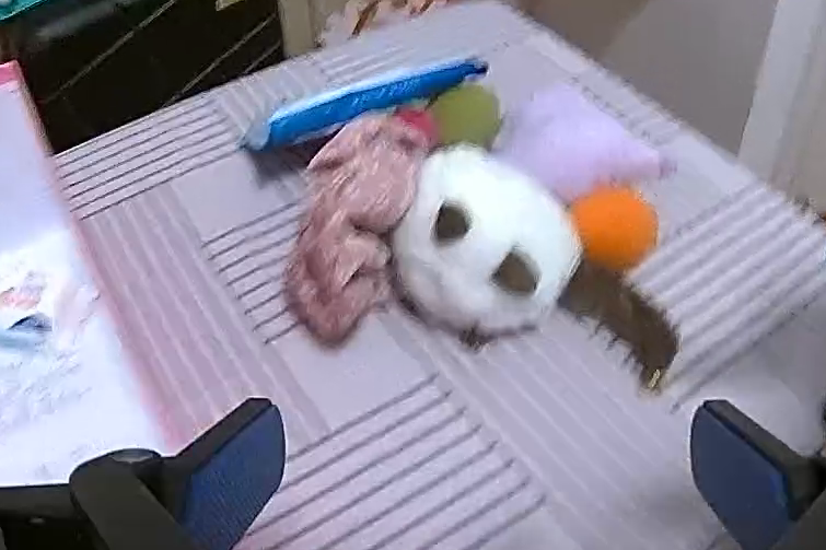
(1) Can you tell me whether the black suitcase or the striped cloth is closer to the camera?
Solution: The striped cloth.
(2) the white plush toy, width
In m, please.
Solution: 0.074 meters.
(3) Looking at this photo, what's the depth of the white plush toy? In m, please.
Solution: 0.334 meters.
